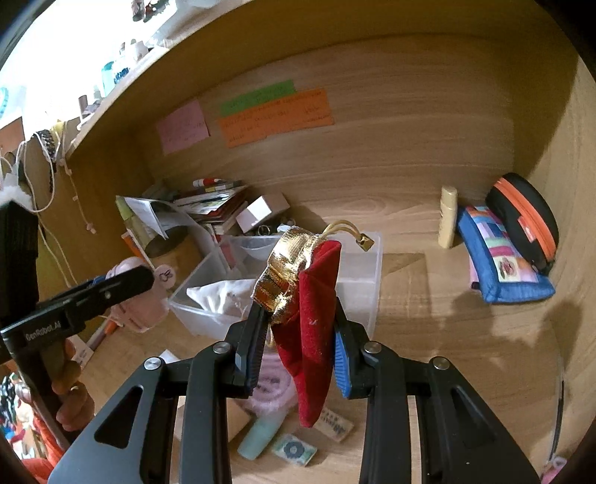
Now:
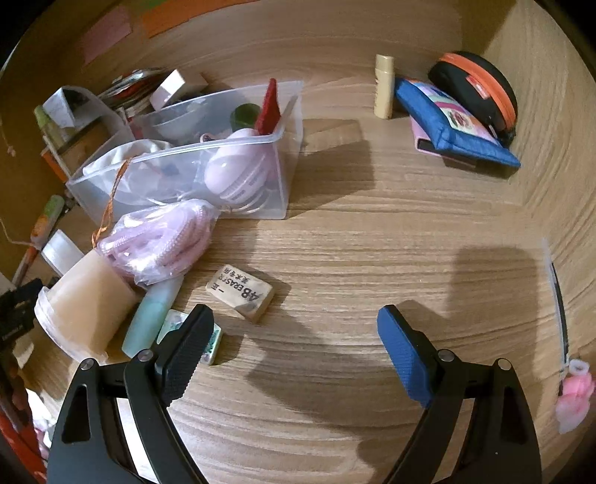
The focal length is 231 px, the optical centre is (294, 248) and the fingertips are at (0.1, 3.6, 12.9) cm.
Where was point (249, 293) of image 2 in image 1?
[339, 428]
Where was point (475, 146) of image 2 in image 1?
[516, 293]
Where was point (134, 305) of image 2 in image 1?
[247, 423]
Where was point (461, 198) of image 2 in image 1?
[497, 339]
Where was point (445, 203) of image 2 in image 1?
[484, 348]
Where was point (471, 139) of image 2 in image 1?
[513, 288]
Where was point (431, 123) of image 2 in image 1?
[483, 278]
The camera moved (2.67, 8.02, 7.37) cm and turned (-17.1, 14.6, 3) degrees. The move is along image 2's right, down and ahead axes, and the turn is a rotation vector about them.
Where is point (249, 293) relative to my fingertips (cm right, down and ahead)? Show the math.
Same point in image 1: (339, 428)
Lens distortion: too large to triangulate
Depth by eye ≈ 13.3 cm
Right of the camera = (x - centre x) × depth / focal length = (249 - 294) × 13.3 / 231 = -2.6 cm
Down from the camera = (y - centre y) × depth / focal length = (293 - 248) × 13.3 / 231 = 2.6 cm
From the fingertips = (right, down, depth) - fingertips = (-2.6, 2.6, 13.3) - (0.1, 3.6, 12.9) = (-2.7, -1.0, 0.4) cm
Between the fingers? maybe
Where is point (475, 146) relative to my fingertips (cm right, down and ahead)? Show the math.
Same point in image 1: (516, 293)
Lens distortion: too large to triangulate
Depth by eye ≈ 15.8 cm
Right of the camera ≈ 17.9 cm
Down from the camera ≈ -10.0 cm
From the fingertips = (right, down, depth) - fingertips = (17.9, -10.0, 15.8) - (0.1, 3.6, 12.9) = (17.8, -13.6, 2.9) cm
Between the fingers? no
